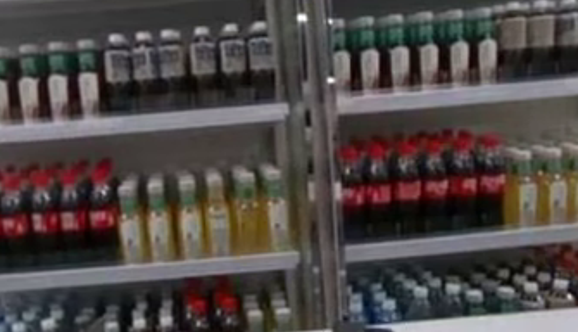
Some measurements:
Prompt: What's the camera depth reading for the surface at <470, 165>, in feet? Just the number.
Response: 4.9

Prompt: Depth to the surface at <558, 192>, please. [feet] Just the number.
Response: 5.0

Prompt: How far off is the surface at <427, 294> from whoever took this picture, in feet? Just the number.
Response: 4.8

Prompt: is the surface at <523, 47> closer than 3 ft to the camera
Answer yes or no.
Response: no

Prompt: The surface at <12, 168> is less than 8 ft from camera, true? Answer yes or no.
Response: yes

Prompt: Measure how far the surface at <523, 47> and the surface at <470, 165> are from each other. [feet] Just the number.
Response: 1.0

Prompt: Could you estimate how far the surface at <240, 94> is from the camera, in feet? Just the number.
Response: 4.6

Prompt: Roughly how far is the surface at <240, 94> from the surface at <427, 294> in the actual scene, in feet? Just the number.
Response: 2.2

